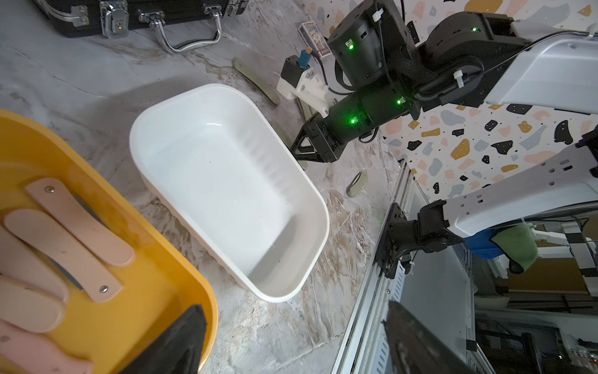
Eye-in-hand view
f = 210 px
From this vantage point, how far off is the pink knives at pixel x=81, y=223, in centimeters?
19.1
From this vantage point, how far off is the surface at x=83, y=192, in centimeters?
19.3
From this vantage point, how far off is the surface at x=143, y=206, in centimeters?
23.1
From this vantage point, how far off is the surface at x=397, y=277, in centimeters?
50.9
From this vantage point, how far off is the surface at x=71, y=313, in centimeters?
17.7
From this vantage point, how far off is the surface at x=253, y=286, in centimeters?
21.6
